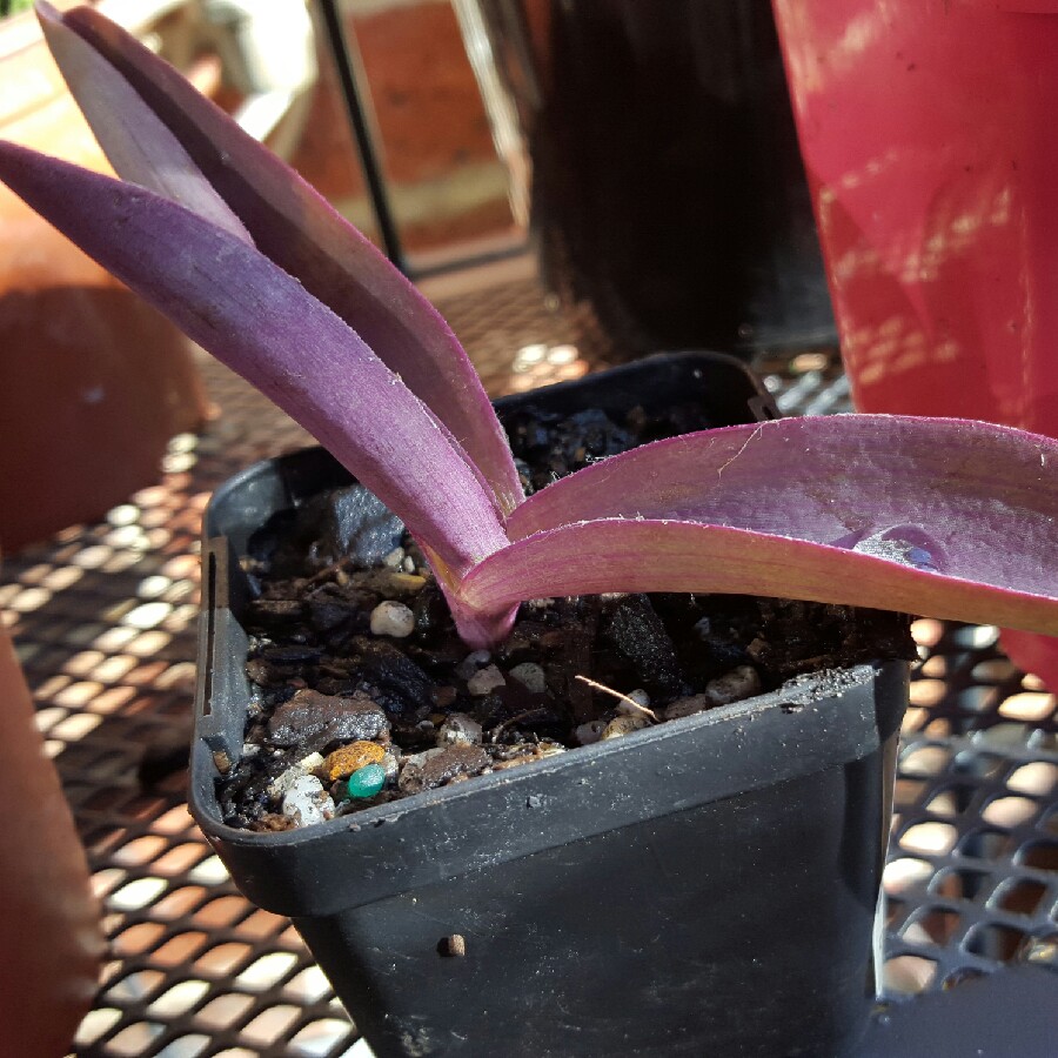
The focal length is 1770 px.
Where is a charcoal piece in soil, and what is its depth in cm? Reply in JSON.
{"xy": [326, 721], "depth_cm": 17.8}
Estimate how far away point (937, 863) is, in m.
0.200
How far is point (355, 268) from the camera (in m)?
0.188
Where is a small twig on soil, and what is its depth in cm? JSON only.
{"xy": [618, 696], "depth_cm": 17.5}
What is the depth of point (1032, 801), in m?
0.205
